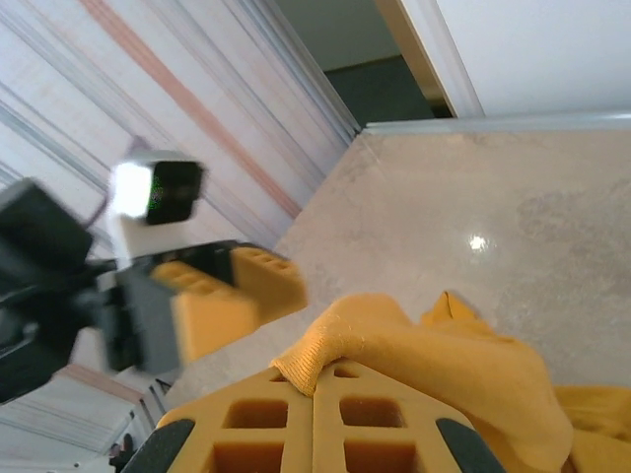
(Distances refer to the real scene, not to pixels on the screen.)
How far is pixel (43, 456) from pixel (592, 219)?
96.6 cm
Camera-to-pixel (410, 150) range?
76.4 cm
Compute the depth of pixel (254, 390) in camera coordinates.
7.4 cm
Depth estimate for pixel (571, 23), please.
54.1 cm
Find the distance between pixel (512, 57) and pixel (254, 390).
73.7 cm
Which is the closer of the two, pixel (367, 169) or pixel (592, 219)?
pixel (592, 219)
How far would I have to move to get from pixel (410, 150) to pixel (571, 23) in a straight line?
31.0 cm
